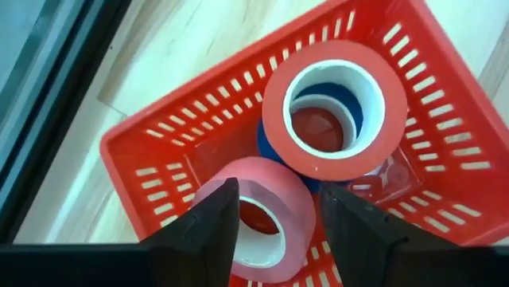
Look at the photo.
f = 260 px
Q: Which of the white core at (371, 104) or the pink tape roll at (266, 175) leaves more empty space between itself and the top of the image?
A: The pink tape roll.
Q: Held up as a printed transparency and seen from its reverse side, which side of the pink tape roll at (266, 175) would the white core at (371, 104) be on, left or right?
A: Left.
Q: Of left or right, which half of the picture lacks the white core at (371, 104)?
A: Left.
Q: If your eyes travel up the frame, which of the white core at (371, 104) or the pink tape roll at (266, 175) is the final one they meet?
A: The white core.
